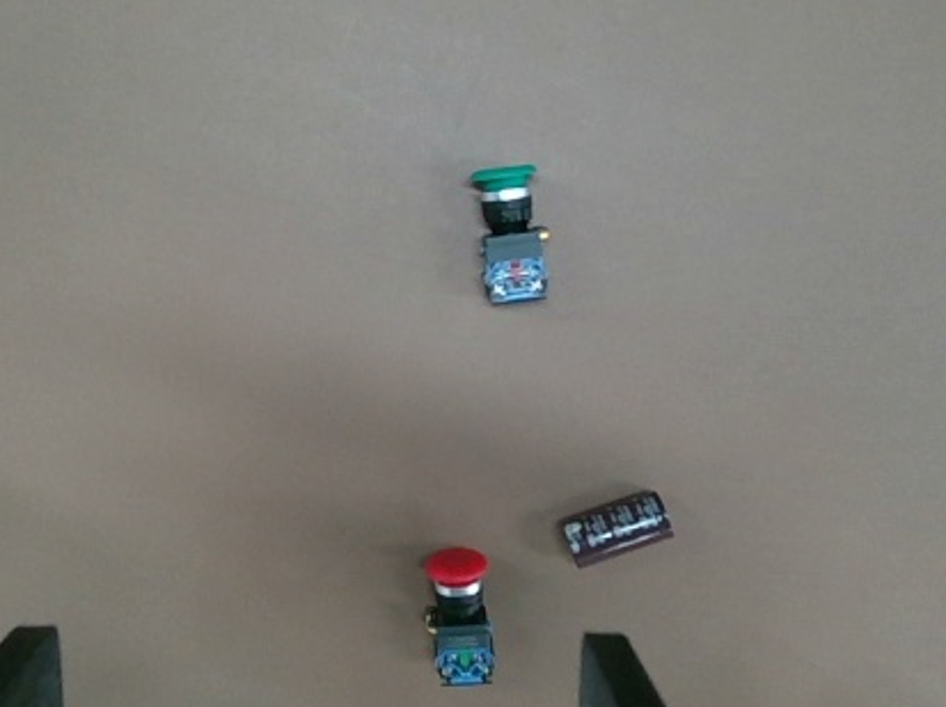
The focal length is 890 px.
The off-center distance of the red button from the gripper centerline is 5 cm right.
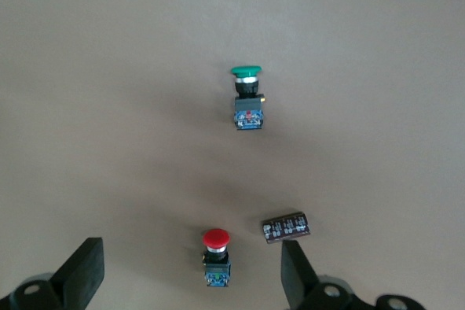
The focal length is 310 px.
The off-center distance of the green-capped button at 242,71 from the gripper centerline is 5 cm right.
